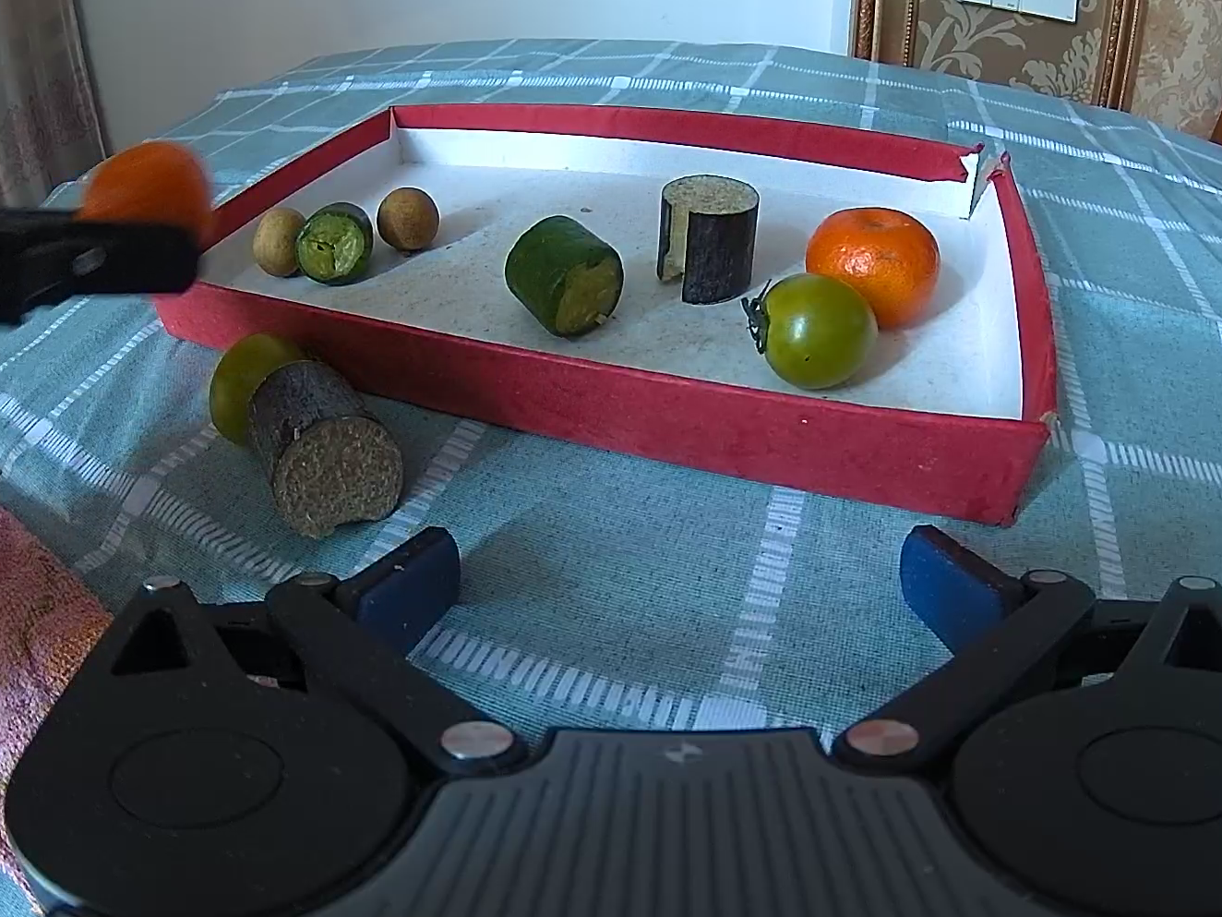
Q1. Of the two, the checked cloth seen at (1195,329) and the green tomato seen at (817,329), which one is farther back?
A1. checked cloth

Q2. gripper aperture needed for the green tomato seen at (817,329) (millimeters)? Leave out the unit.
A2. 32

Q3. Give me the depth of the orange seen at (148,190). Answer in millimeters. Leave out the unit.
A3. 134

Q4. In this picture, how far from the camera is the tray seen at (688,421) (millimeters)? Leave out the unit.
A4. 162

